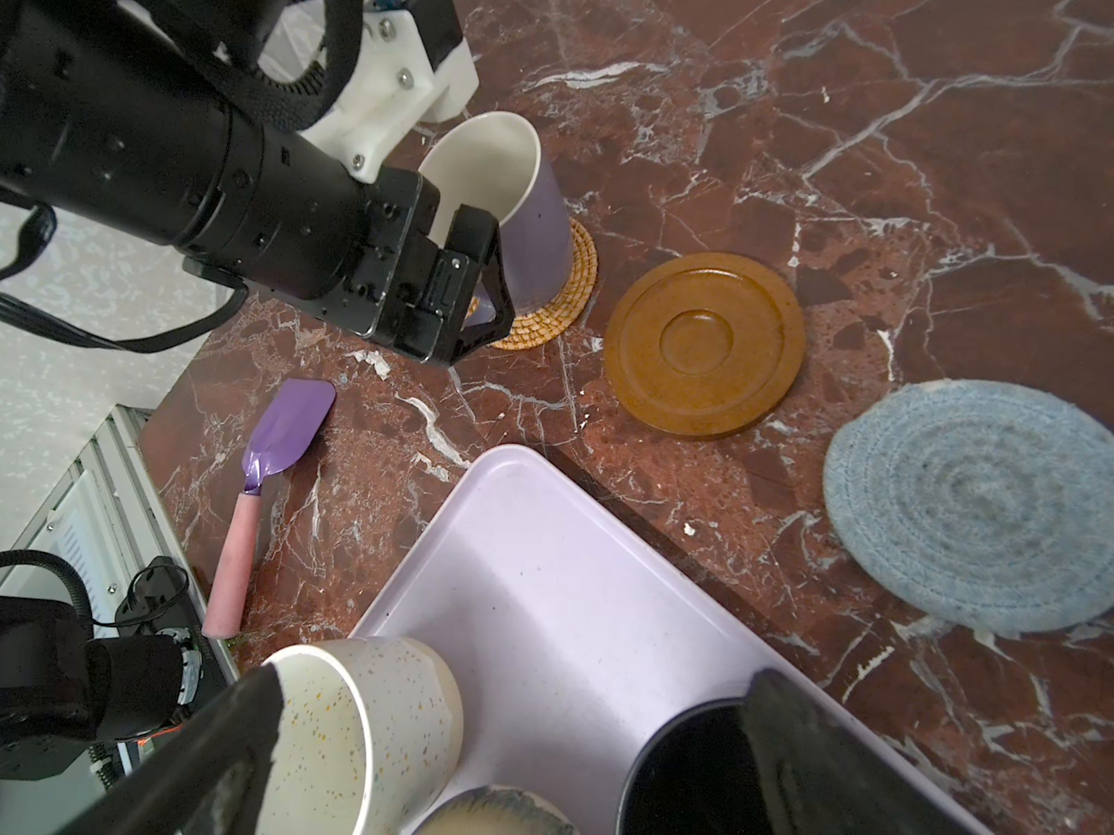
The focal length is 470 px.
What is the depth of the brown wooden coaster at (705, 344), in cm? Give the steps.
True span ≈ 10.8 cm
Edges: (704, 254), (704, 437)
Span in pixels = 437 - 254 = 183 px
Distance = focal length × true span / span in pixels = 470 × 10.8 / 183 = 27.7 cm
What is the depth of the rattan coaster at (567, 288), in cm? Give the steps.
True span ≈ 8.7 cm
Edges: (524, 349), (593, 239)
Span in pixels = √((593 - 524)² + (349 - 239)²) = 130 px
Distance = focal length × true span / span in pixels = 470 × 8.7 / 130 = 31.5 cm
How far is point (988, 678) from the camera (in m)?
0.197
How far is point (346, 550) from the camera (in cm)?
35.1
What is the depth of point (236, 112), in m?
0.153
